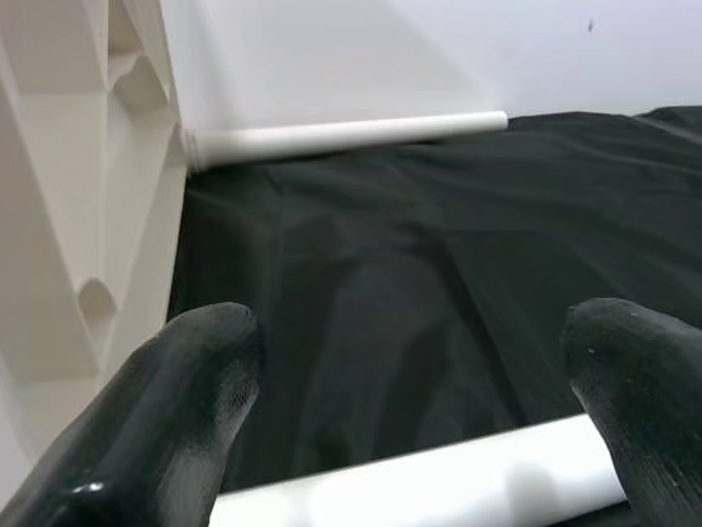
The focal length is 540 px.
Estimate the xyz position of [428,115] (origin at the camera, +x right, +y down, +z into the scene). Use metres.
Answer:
(0.092, -0.174, 0.632)

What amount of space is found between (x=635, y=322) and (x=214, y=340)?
64 mm

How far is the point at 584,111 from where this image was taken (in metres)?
0.652

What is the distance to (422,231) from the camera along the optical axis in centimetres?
39.8

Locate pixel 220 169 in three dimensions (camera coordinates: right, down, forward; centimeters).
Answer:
(-13.6, -9.8, 56.9)

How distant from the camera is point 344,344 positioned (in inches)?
11.25

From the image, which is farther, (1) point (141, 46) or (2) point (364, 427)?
(1) point (141, 46)

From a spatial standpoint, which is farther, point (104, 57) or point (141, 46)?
point (141, 46)

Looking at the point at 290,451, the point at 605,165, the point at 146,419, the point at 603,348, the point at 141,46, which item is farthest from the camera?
the point at 605,165

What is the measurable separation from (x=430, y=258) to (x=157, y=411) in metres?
0.308

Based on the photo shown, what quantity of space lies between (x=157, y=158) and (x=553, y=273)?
277mm

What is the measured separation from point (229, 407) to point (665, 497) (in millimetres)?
63

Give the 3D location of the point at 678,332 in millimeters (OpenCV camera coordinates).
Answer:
(47, 10, 74)

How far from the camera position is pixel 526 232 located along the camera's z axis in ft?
1.257

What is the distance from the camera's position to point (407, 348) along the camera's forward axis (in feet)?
0.910

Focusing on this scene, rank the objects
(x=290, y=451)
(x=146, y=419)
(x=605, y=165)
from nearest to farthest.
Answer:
(x=146, y=419) < (x=290, y=451) < (x=605, y=165)

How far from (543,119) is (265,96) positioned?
1.074ft

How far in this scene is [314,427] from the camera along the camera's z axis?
0.765 feet

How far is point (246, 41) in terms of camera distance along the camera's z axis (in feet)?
1.898

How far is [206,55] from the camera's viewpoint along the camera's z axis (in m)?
0.581

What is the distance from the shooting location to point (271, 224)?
0.430 meters

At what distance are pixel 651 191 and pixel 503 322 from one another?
0.765ft

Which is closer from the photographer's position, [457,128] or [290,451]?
[290,451]
